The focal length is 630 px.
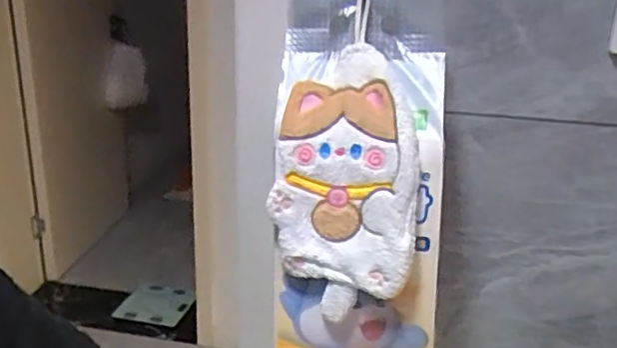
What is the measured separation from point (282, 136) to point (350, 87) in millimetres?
77

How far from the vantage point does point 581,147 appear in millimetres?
623

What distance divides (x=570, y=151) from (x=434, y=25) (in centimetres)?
18.7

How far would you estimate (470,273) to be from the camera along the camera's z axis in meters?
0.69

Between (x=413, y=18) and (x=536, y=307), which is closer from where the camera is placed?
(x=413, y=18)

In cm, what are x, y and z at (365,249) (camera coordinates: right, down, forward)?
(5.2, 6.8, 57.3)

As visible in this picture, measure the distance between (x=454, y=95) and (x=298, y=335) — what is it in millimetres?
285

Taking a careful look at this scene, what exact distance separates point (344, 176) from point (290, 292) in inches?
5.21

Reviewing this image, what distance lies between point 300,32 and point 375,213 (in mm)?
194

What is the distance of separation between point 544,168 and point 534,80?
0.09 meters

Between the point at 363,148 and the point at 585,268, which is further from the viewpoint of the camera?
the point at 585,268

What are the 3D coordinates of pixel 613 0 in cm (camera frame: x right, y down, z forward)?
(27.3, -15.5, 56.6)

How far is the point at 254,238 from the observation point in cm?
192.4

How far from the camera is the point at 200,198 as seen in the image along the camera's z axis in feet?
6.88

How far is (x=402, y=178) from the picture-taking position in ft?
1.84

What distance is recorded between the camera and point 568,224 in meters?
0.65

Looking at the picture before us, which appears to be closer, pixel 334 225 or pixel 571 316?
pixel 334 225

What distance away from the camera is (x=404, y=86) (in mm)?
582

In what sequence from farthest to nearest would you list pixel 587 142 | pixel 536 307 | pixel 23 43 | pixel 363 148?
1. pixel 23 43
2. pixel 536 307
3. pixel 587 142
4. pixel 363 148

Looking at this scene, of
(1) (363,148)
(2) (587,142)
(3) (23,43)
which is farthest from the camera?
(3) (23,43)

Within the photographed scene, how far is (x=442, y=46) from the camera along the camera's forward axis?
0.58 metres

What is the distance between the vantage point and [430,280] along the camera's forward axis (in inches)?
23.43

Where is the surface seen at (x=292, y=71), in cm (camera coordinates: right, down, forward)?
(-1.6, -9.8, 61.0)
